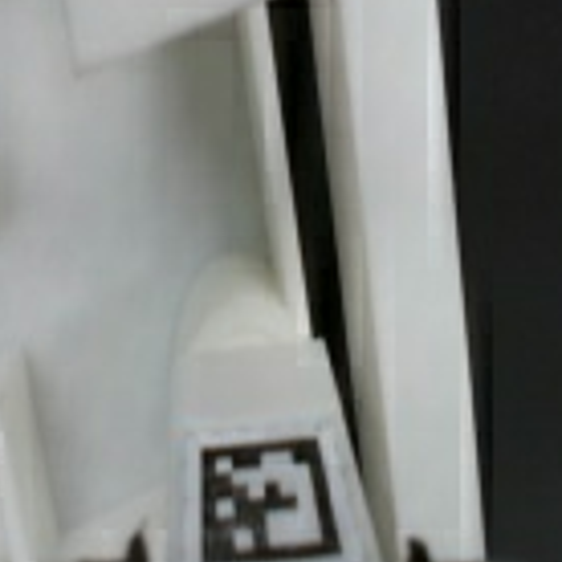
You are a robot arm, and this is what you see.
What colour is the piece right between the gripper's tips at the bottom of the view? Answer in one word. White
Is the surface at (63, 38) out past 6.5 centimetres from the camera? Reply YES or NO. YES.
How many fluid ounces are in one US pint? 16 US fluid ounces
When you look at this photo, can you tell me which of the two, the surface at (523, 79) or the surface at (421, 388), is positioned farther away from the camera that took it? The surface at (523, 79).
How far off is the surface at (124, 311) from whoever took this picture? 16.1 centimetres.
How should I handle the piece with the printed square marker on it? Hold it by its sides and keep the printed marker clean and uncovered so a camera can still read it.
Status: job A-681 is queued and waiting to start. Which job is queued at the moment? The queued job is A-681.
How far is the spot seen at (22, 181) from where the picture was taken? 15.2 centimetres.
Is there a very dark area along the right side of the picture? Yes, the right side of the picture is very dark.
